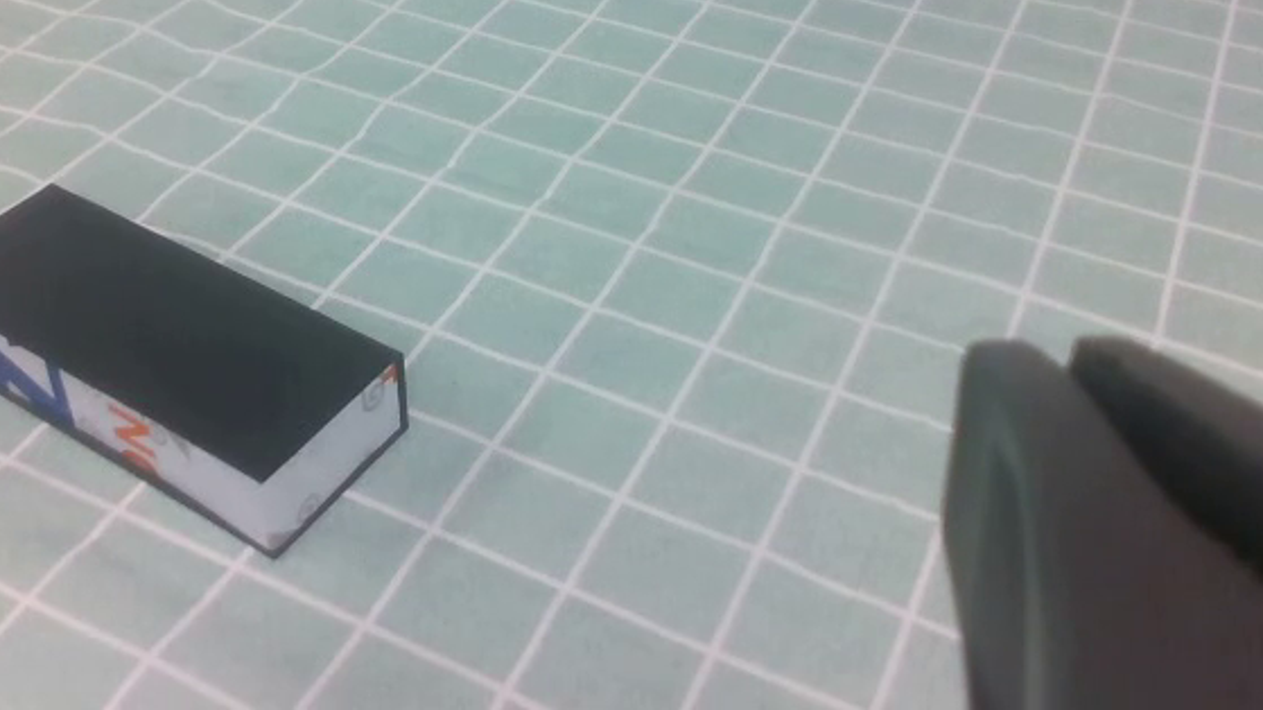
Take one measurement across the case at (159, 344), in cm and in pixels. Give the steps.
True size ≈ 7.4 cm
Edge pixels: (97, 448), (210, 260)
Apparent size = sqrt((210 - 97)^2 + (448 - 260)^2) = 219 px
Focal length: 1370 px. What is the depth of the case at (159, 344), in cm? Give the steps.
Distance from the camera = focal length * true size / apparent size = 1370 * 7.4 / 219 = 46.3 cm
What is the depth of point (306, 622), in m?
0.417
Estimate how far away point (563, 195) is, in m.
0.583
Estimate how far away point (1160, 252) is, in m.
0.554
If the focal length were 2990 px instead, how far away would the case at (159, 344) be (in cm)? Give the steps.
Distance from the camera = focal length * true size / apparent size = 2990 * 7.4 / 219 = 101.0 cm
